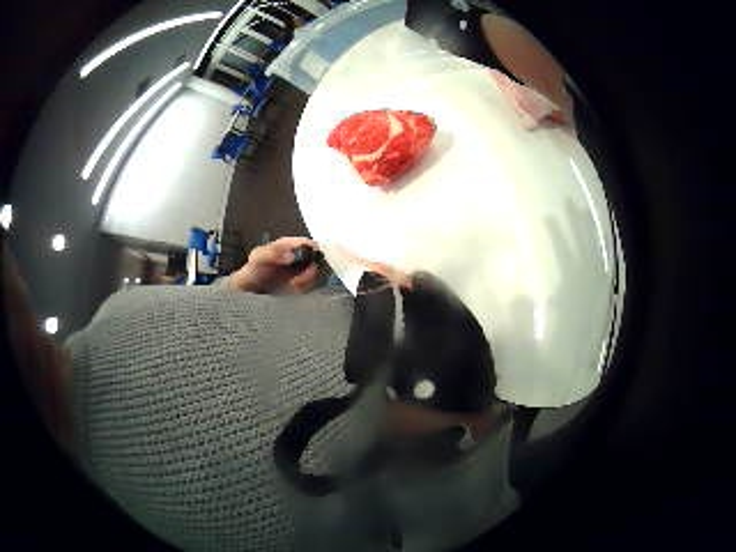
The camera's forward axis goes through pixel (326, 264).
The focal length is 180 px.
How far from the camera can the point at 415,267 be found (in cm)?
17.7
